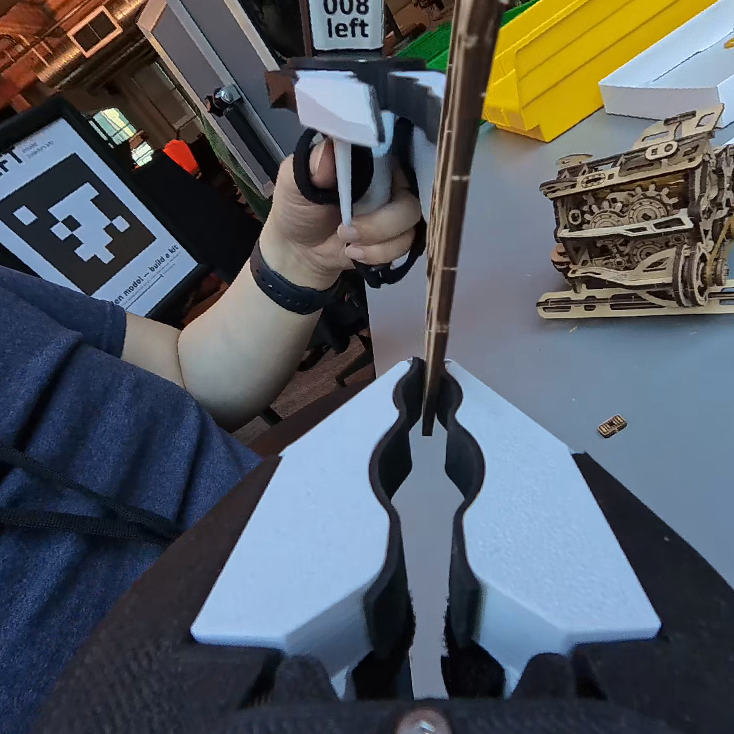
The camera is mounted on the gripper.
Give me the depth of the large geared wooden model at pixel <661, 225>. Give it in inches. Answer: 9.3 in
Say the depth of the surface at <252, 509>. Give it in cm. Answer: 8.5 cm
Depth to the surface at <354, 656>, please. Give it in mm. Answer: 71 mm
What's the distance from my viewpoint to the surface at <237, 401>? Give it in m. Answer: 0.429 m
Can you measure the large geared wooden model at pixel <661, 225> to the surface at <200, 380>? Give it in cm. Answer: 35.1 cm
